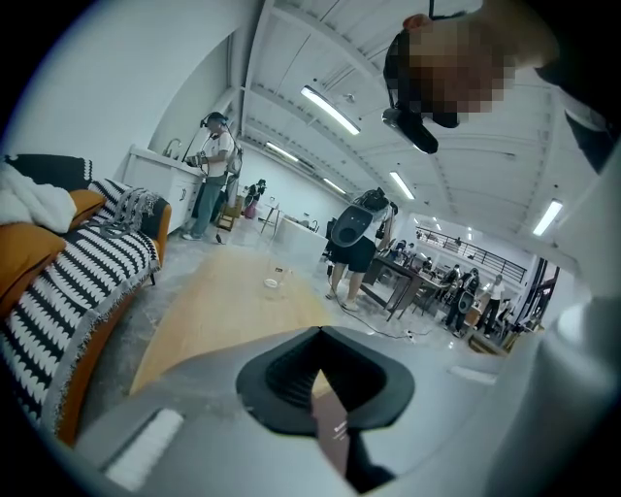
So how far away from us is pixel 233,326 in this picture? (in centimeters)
It's 28.8 cm away.
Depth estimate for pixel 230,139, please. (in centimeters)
About 115.3 cm.
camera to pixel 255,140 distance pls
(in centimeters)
Around 383.2 cm.
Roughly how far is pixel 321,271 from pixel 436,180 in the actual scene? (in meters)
Around 2.916 m, point to point.
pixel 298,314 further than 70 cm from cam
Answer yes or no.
no
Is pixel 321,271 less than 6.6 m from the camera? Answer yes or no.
yes
